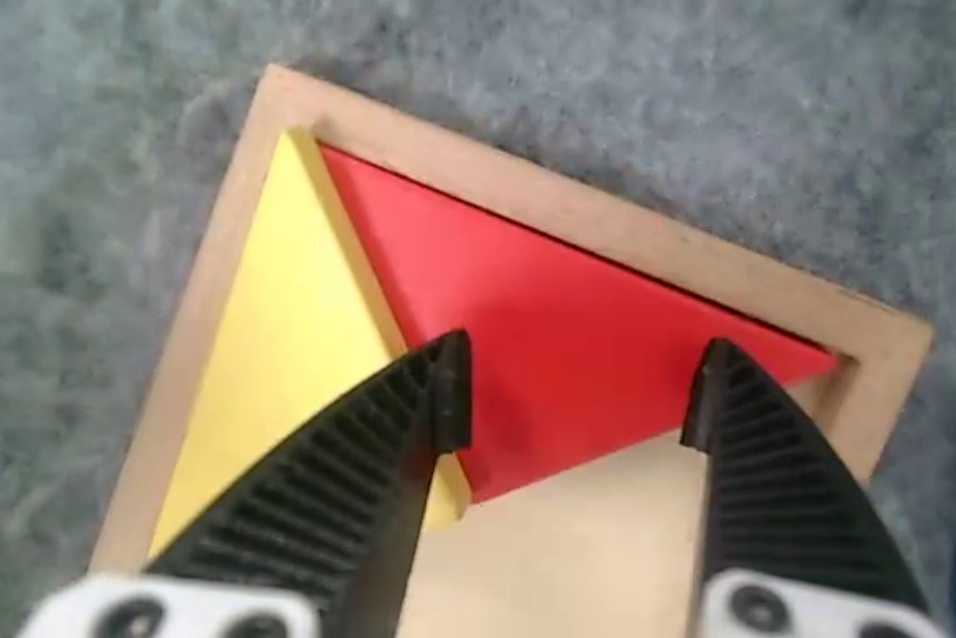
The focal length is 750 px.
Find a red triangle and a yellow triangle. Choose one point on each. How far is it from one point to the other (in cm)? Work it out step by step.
Red triangle: pixel (585, 345), depth ≈ 13.4 cm
Yellow triangle: pixel (308, 328), depth ≈ 13.5 cm
Offset in the image plane ≈ 4.9 cm
Depth offset = 13.5 − 13.4 = 0.1 cm
Distance = √(offset in the image plane² + depth offset²) = √(4.9² + 0.1²) = 4.9 cm
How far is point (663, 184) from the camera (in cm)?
14.3
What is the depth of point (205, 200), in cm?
14.3
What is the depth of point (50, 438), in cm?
15.1
